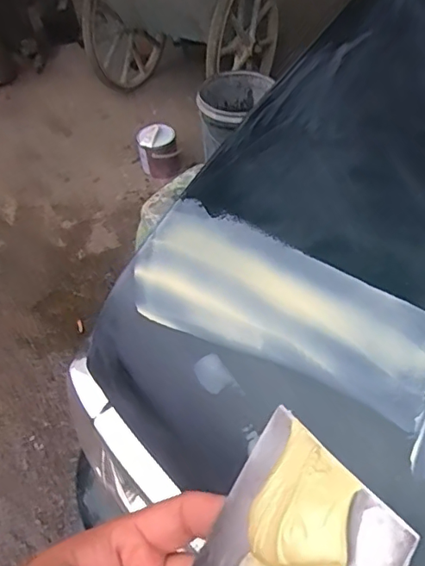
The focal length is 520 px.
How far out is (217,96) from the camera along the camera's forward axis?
1.846 m

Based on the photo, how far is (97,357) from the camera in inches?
17.48

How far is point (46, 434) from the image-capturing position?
1.401 m

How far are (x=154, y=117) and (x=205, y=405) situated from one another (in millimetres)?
1873

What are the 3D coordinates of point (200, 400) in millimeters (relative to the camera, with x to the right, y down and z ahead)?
(-9, 87, 383)

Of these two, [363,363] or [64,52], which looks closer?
[363,363]

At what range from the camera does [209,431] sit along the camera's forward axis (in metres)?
0.377

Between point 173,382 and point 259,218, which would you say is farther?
point 259,218

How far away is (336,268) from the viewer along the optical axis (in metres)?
0.396

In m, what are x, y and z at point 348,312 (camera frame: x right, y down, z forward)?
(0.098, 0.021, 0.368)

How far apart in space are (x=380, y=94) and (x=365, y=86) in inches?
0.85

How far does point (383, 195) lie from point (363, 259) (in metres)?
0.069

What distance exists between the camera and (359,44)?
1.887 ft

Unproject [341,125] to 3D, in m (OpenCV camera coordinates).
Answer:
(0.123, -0.150, 0.489)

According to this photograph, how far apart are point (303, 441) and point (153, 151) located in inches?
69.83

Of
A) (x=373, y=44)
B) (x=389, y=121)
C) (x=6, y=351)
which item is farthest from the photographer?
(x=6, y=351)

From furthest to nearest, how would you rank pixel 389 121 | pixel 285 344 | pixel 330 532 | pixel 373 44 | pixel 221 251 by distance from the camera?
pixel 373 44
pixel 389 121
pixel 221 251
pixel 285 344
pixel 330 532

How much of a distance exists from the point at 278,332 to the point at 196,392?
0.076 meters

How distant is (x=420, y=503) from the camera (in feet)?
0.954

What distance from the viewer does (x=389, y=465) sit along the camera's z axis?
307mm

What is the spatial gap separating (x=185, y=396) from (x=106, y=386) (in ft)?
0.290

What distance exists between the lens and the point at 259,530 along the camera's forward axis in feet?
0.611

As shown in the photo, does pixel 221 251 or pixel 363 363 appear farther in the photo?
pixel 221 251
